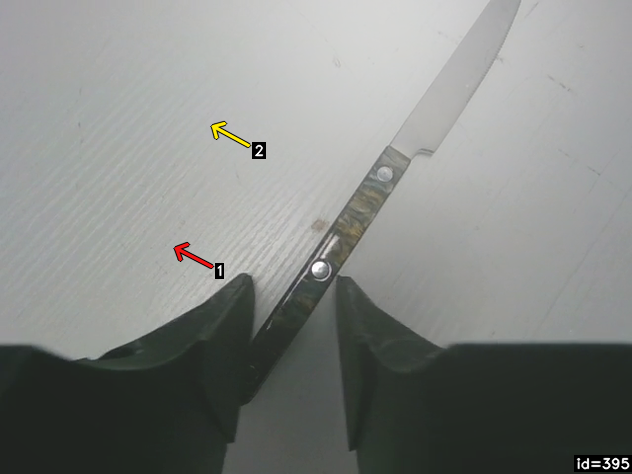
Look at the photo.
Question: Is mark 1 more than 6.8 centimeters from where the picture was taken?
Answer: yes

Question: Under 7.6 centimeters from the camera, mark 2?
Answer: no

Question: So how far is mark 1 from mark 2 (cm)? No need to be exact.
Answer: 5 centimeters

